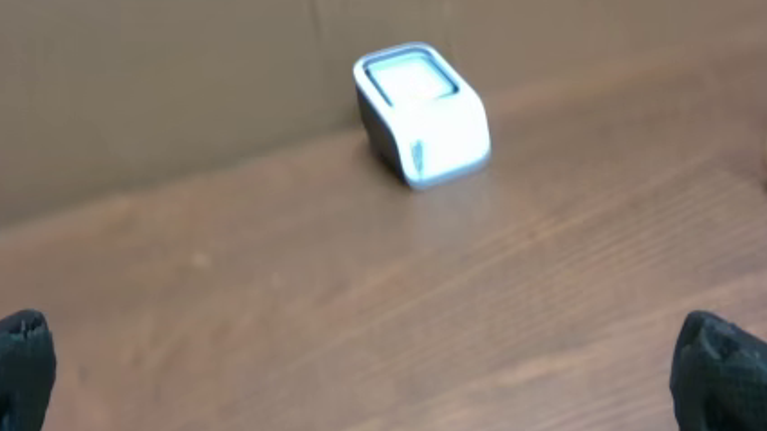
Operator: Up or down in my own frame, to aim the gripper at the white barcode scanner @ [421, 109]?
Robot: down
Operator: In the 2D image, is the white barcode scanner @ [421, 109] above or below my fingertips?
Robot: above
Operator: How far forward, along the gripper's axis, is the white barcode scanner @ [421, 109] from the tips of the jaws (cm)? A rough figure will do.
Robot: about 41 centimeters
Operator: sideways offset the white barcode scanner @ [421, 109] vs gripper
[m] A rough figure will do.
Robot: right by 0.06 meters
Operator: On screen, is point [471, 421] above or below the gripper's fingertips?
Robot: below
